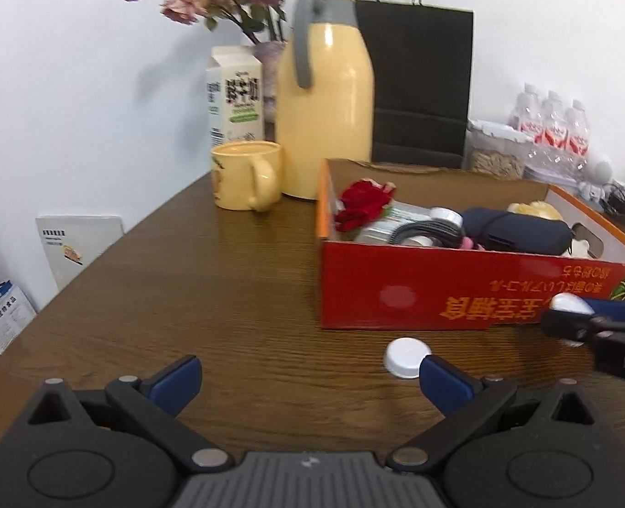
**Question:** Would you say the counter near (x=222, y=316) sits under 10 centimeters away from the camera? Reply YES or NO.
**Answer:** NO.

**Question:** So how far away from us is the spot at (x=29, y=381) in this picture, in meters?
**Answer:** 0.173 meters.

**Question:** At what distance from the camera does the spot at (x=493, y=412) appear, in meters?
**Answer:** 0.072 meters.

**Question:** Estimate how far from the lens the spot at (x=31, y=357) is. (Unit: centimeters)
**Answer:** 19.4 centimeters.

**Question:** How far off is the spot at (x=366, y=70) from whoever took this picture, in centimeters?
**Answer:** 41.9 centimeters.

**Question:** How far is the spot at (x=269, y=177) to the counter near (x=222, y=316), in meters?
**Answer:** 0.191 meters.

